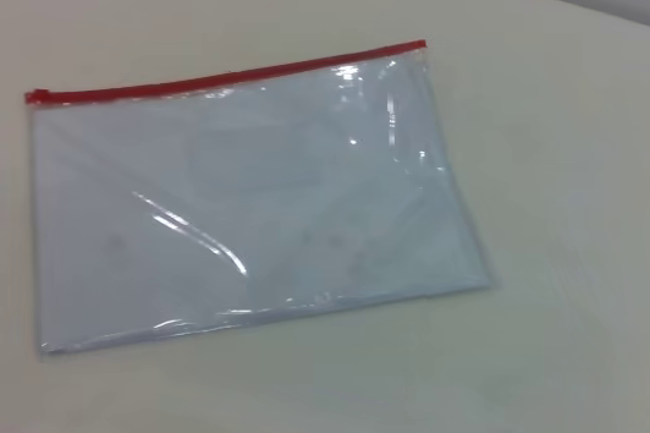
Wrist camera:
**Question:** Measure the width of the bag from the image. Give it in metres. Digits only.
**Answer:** 0.31

